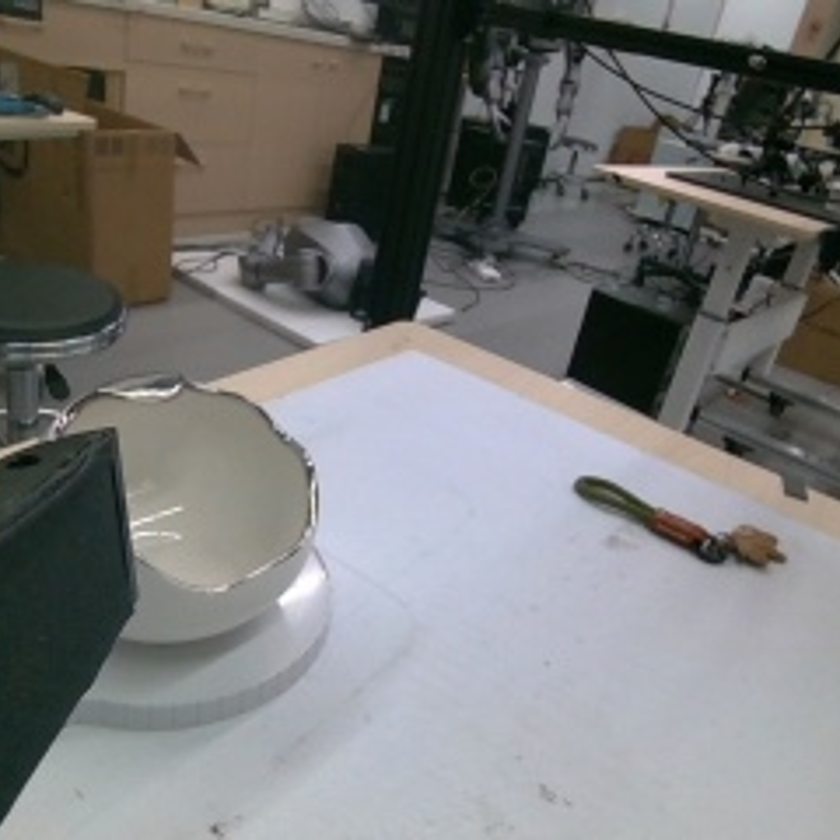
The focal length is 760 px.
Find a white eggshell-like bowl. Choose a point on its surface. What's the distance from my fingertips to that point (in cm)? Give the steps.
Where the fingertips would meet: pixel (481, 470), depth ≈ 11.4 cm
White eggshell-like bowl: pixel (218, 474), depth ≈ 40.6 cm
Ahead = object depth - fingertip depth = 40.6 - 11.4 = 29.2 cm
Right of the fingertips ≈ -11.5 cm
Down from the fingertips ≈ 2.1 cm
Straight-line distance = √(ahead² + right² + down²) = √(29.2² + (-11.5)² + 2.1²) = 31.5 cm
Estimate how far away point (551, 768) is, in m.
0.358
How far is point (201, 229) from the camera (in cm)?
310.6
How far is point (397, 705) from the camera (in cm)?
37.4
